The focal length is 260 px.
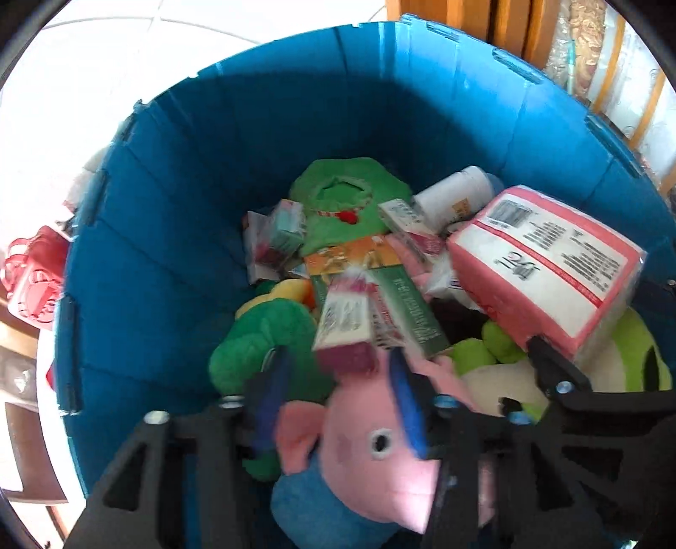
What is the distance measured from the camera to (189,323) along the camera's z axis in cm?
19.2

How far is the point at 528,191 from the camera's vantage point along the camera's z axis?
5.16 inches

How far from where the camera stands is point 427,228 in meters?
0.257

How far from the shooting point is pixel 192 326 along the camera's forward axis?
7.66 inches

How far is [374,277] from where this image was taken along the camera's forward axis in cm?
23.0

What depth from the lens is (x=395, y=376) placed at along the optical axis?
95 millimetres

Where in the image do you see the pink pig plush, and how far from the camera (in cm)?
(371,449), 8.9 cm

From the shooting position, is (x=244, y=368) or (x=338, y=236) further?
(x=338, y=236)

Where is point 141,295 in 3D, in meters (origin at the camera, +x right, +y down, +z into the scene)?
(-0.140, 0.013, 0.147)

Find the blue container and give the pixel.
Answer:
(189, 211)

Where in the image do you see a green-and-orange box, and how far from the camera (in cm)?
(380,287), 21.9 cm

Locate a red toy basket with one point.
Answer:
(32, 287)

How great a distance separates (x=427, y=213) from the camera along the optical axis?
24.1 cm

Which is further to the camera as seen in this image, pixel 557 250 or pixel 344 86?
pixel 344 86

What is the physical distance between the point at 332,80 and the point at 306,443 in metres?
0.432

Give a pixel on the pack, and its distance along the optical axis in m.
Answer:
(545,270), 0.104 m

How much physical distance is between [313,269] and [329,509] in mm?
203

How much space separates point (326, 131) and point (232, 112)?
0.156 m

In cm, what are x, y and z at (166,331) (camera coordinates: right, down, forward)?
(-12.7, 4.1, 15.9)

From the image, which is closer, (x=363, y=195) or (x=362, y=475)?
(x=362, y=475)

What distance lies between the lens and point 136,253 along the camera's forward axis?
6.09 inches

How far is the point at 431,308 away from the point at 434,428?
0.509 feet

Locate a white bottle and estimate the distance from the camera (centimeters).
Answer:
[456,194], 22.9 centimeters
